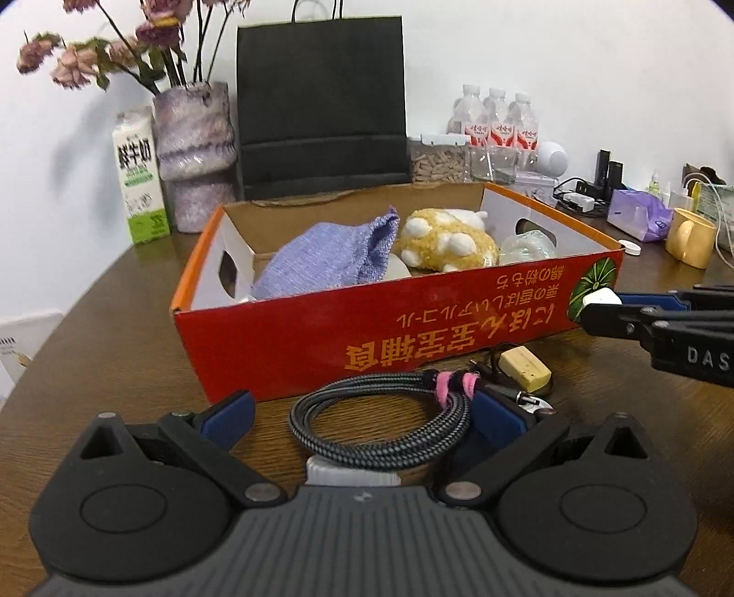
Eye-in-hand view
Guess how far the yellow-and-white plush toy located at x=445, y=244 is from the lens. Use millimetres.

~298 millimetres

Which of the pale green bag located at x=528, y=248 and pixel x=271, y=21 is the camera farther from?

Pixel x=271, y=21

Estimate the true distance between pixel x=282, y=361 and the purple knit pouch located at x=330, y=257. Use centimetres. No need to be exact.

~10 centimetres

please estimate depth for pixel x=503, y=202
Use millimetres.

~382 millimetres

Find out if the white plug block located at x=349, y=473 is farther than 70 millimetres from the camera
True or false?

True

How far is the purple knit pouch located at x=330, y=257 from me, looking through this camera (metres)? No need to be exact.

~0.26 metres

